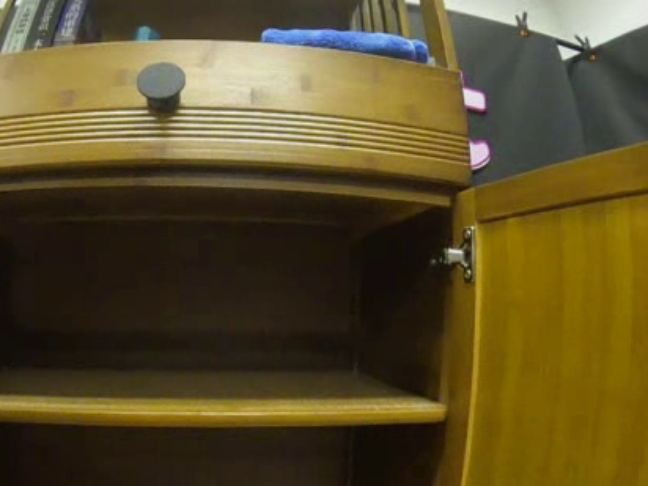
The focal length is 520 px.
* **depth at the shoe cabinet @ (173, 260):** 78.3cm
* **farther item, point (375, 224) vs point (494, 395):** point (375, 224)
* **Euclidean distance the shoe cabinet @ (173, 260) to point (475, 98):** 89.2cm
* **depth to point (409, 3):** 124.8cm
* **distance from camera to point (475, 98):** 121.4cm
* **front-most of point (570, 241), point (416, 228):** point (570, 241)
* **camera range to point (357, 95):** 48.5cm
* **spatial distance point (409, 3) to point (570, 241):** 117.5cm
